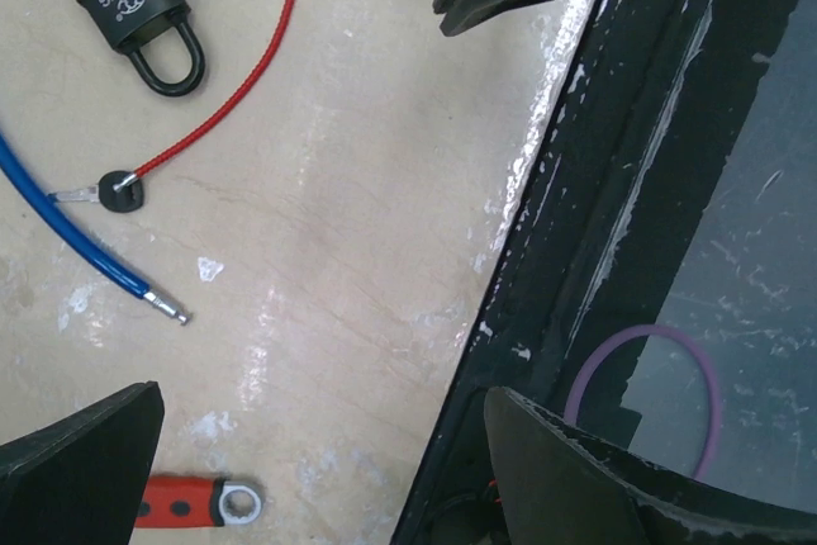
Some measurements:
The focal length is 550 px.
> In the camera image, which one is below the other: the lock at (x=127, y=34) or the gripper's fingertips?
In the camera image, the gripper's fingertips are below the lock at (x=127, y=34).
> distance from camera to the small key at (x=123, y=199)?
34.7 cm or so.
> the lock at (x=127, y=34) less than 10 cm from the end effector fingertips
no
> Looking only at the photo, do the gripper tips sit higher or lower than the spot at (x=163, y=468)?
The gripper tips are higher in the photo.
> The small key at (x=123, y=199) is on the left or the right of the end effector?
The answer is left.
